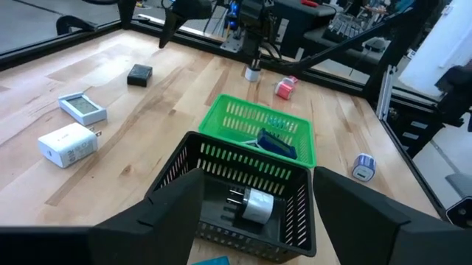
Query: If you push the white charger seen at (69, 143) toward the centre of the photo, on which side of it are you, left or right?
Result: left
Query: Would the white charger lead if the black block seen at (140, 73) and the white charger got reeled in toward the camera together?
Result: yes
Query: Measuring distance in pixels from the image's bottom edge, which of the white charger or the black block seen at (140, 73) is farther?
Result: the black block
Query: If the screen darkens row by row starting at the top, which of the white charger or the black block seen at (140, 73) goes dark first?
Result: the black block
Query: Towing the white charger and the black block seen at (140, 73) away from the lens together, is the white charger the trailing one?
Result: yes
